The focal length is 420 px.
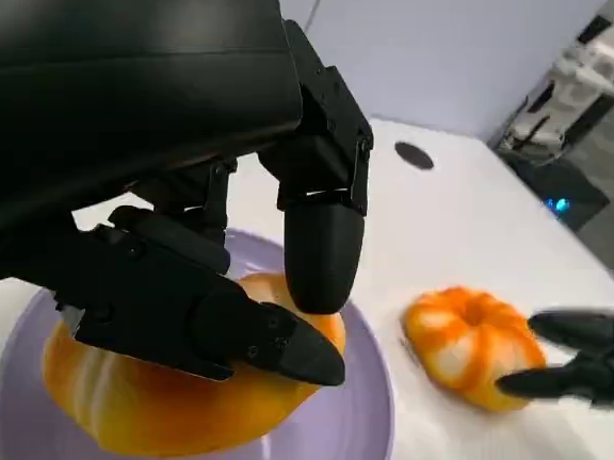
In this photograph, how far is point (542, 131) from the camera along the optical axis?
1828mm

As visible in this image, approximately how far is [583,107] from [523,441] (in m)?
1.824

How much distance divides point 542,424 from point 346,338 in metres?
0.165

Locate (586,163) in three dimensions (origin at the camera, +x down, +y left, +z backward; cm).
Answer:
(-41.1, -171.6, -255.0)

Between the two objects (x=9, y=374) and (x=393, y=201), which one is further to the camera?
(x=393, y=201)

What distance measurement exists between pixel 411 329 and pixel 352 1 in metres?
0.325

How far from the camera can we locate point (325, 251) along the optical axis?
0.446ft

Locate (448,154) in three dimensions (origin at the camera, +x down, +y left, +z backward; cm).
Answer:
(-10.0, -18.7, -55.7)

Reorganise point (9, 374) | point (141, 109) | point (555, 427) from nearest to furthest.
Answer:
point (141, 109) < point (9, 374) < point (555, 427)

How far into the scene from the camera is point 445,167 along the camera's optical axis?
0.529 meters

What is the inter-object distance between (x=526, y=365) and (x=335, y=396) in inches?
5.17

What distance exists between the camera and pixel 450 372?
27.9cm

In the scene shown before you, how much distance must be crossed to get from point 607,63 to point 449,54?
42.80 inches

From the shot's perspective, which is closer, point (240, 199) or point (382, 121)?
point (240, 199)

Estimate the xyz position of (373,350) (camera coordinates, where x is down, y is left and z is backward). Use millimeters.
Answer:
(76, -41, -260)

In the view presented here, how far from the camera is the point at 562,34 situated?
0.534 meters

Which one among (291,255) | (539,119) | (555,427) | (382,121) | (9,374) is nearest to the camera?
(291,255)

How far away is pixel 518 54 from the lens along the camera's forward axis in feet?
1.760

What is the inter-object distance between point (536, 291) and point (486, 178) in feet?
0.621

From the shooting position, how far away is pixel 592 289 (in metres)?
0.457

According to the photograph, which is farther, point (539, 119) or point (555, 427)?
point (539, 119)

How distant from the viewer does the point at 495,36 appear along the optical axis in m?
0.504

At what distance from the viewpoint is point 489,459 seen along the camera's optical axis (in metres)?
0.264
